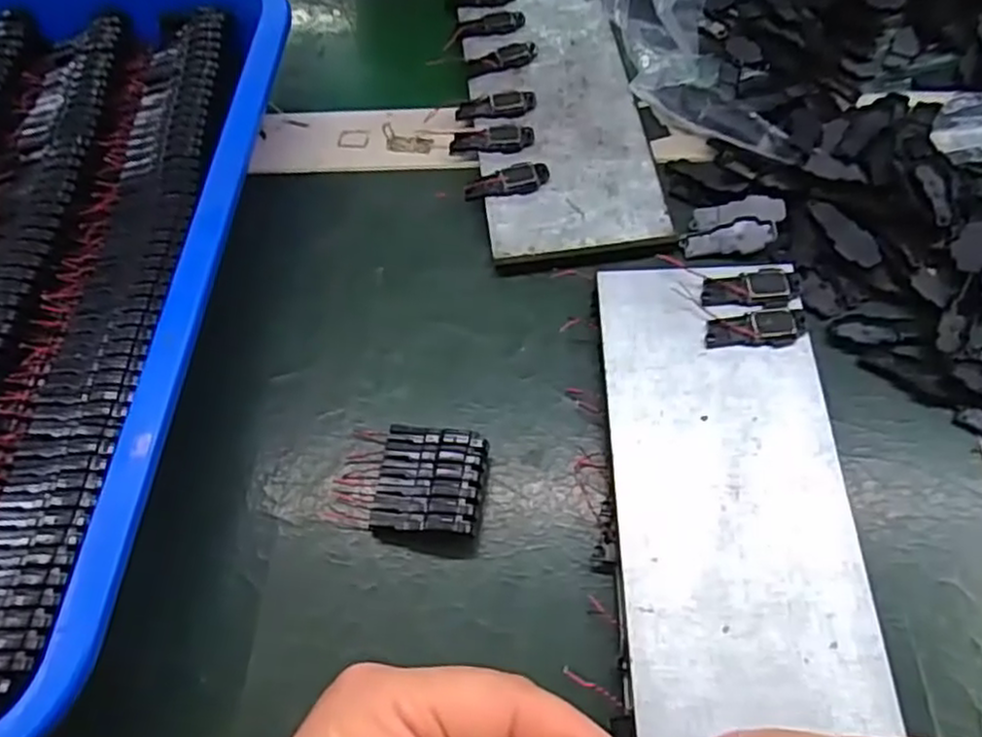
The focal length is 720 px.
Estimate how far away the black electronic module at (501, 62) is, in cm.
37.0
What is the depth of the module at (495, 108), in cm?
35.8
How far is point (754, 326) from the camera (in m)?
0.276
